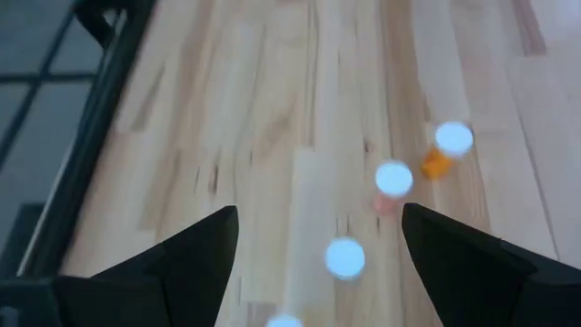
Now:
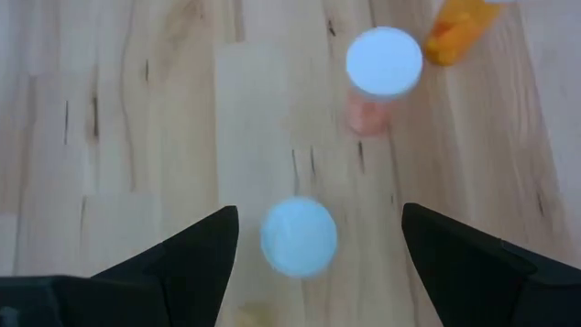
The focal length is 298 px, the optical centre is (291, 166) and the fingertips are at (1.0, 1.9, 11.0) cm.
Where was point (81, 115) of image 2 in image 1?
[206, 177]
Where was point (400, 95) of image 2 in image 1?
[400, 195]
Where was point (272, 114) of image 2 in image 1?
[326, 193]
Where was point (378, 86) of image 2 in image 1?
[390, 190]
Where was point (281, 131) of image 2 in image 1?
[331, 204]
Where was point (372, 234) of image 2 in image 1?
[381, 273]
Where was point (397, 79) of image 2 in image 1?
[400, 187]
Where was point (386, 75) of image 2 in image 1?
[394, 185]
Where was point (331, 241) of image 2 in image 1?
[361, 261]
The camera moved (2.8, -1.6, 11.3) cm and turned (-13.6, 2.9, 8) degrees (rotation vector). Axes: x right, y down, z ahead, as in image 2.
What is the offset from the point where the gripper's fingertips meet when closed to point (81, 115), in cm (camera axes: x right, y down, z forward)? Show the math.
In image 1: (206, 177)
Lens distortion: small
With the camera's turn undone = (206, 177) rotated by (13.6, -2.9, -8) degrees = (185, 119)
Disparity in x = 185 − 81 = 104 px
Pixels from centre = 185 − 291 = -106 px
Depth = (focal length × move right − pixels from centre × move ahead) / disparity = (298 × 2.8 − (-106) × 11.3) / 104 = (834.4 − (-1197.8)) / 104 = 2032.2 / 104 = 19.5 cm
Right of the camera ≈ -14.0 cm
Down from the camera ≈ -3.3 cm
Offset = (right, down, depth) − fingertips = (-14.0, -3.3, 19.5) − (1.0, 1.9, 11.0) = (-15.0, -5.2, 8.5) cm
Between the fingers? no
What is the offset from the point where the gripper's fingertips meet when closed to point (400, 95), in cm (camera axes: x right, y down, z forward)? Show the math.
In image 1: (400, 195)
Lens distortion: small
With the camera's turn undone = (400, 195) rotated by (13.6, -2.9, -8) degrees = (382, 110)
Disparity in x = 382 − 400 = -18 px
Pixels from centre = 382 − 291 = 91 px
Depth = (focal length × move right − pixels from centre × move ahead) / disparity = (298 × 2.8 − 91 × 11.3) / (-18) = (834.4 − 1028.3) / (-18) = -193.9 / (-18) = 10.8 cm
Right of the camera = (x − centre x) × depth / focal length = (400 − 291) × 10.8 / 298 = 4.0 cm
Down from the camera = (y − centre y) × depth / focal length = (95 − 166) × 10.8 / 298 = -2.6 cm
Offset = (right, down, depth) − fingertips = (4.0, -2.6, 10.8) − (1.0, 1.9, 11.0) = (3.0, -4.5, -0.2) cm
Between the fingers? no
